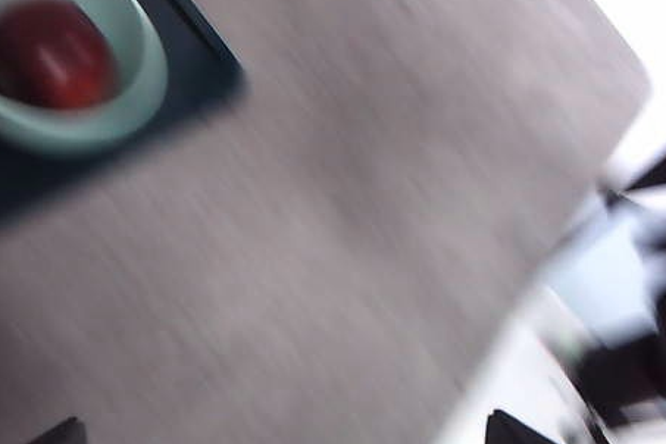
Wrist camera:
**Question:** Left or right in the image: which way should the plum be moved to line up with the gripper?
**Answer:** right

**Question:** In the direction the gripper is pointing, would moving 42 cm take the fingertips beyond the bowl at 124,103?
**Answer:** yes

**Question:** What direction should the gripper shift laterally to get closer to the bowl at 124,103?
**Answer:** left

